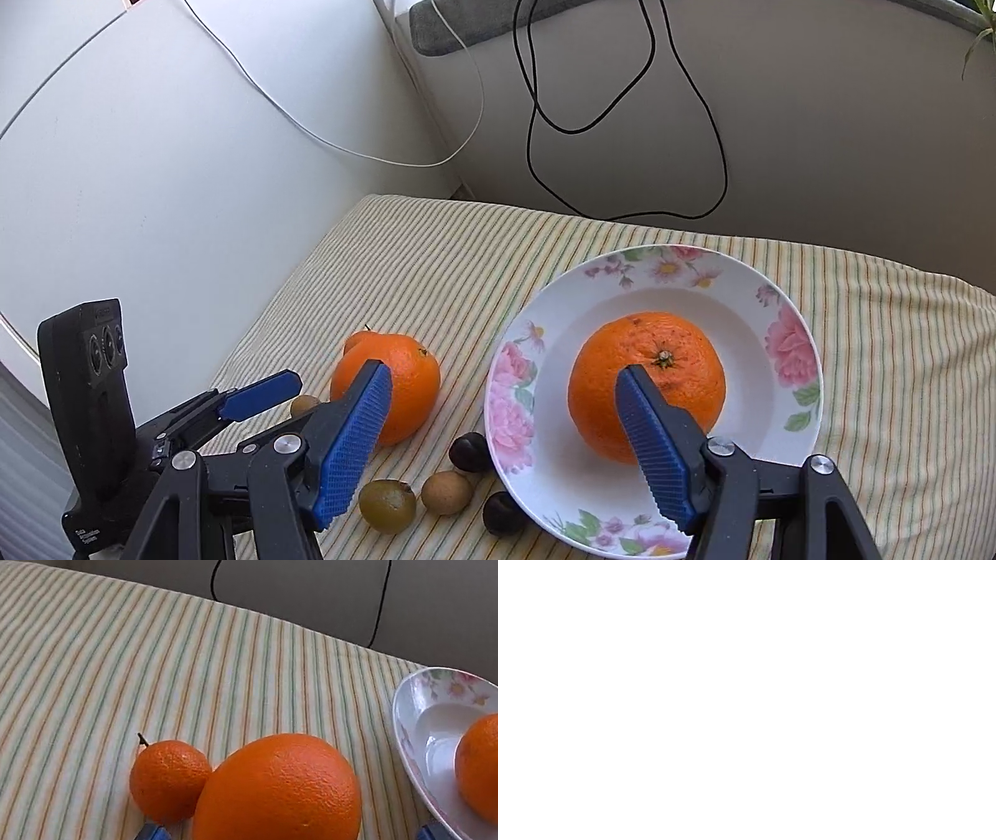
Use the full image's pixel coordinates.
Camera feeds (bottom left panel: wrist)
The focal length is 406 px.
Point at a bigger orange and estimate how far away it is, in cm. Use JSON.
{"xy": [278, 822], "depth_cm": 13.1}
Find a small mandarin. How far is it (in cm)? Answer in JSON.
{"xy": [169, 779], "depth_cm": 15.7}
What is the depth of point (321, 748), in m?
0.156
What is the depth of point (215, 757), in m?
0.208
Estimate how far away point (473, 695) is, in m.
0.287
